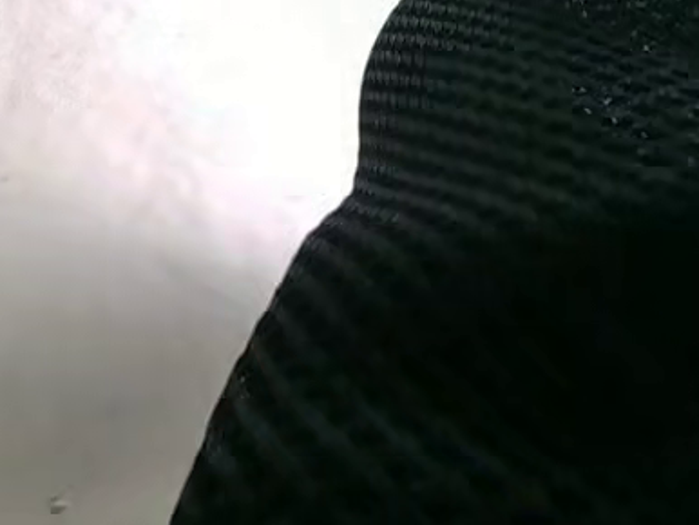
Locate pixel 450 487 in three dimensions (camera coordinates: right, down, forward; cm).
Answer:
(0.8, 1.7, 5.8)

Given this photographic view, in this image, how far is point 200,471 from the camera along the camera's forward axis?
0.227 feet

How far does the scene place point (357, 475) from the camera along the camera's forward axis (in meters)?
0.060

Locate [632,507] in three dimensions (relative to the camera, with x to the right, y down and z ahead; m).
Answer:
(0.021, 0.018, 0.055)

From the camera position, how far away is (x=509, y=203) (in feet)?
0.225

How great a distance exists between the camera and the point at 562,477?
5.7 centimetres

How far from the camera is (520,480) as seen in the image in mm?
57

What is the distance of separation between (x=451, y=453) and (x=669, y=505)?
0.053ft

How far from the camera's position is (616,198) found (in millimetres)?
65

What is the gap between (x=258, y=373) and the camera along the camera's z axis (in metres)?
0.072

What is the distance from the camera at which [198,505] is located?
0.218ft

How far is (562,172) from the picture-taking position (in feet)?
0.225

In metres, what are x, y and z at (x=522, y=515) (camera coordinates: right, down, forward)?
(0.013, 0.019, 0.055)

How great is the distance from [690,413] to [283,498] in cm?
3.3
